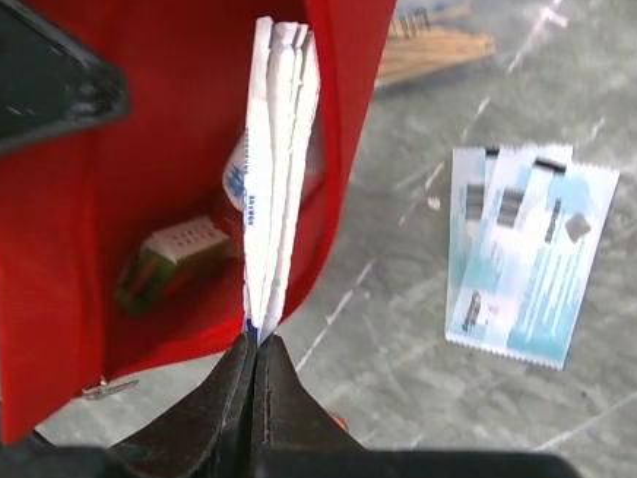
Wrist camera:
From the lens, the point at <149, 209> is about nineteen centimetres away.
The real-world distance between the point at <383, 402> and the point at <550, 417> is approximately nine centimetres.
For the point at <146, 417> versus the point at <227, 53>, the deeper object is the point at <146, 417>.
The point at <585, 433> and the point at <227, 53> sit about twenty-six centimetres from each other.
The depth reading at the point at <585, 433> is thirty centimetres.
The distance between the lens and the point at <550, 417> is thirty centimetres.
